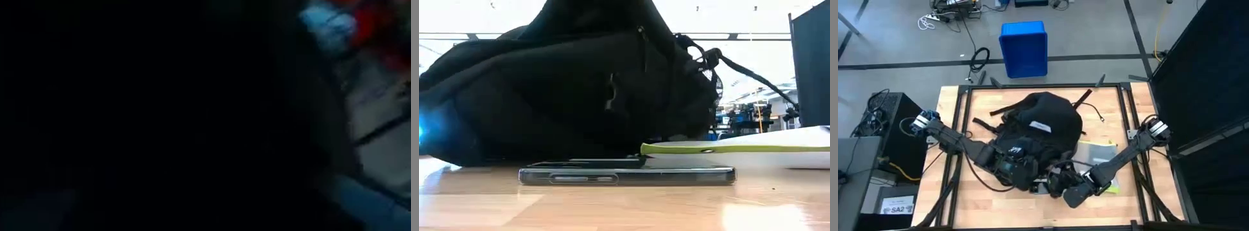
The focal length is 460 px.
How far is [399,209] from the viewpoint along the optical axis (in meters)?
0.08

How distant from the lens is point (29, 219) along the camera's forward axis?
6.6 cm

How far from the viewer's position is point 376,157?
283.8 centimetres

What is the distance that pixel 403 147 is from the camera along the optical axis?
275.3 centimetres

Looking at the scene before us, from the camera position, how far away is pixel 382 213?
0.08 meters

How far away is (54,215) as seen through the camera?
0.222ft

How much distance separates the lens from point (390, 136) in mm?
2797
